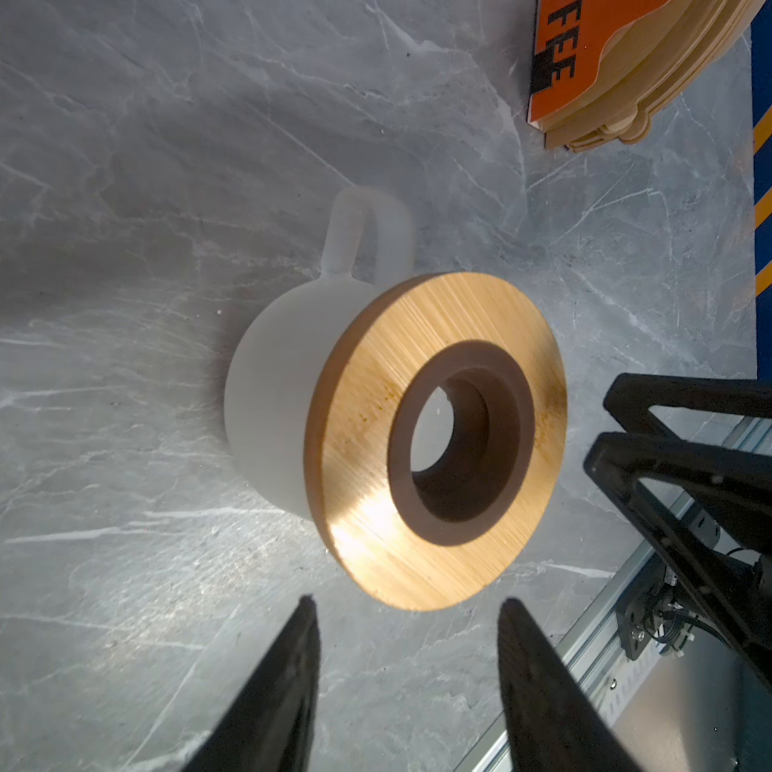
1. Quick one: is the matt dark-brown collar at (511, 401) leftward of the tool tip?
No.
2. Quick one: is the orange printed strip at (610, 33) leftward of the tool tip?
No.
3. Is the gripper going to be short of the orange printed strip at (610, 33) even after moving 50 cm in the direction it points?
No.
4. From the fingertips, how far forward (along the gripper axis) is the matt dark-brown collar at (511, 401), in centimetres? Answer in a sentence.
Projected onto the approach axis, the distance from the fingertips to the matt dark-brown collar at (511, 401) comes to 6.4 cm.
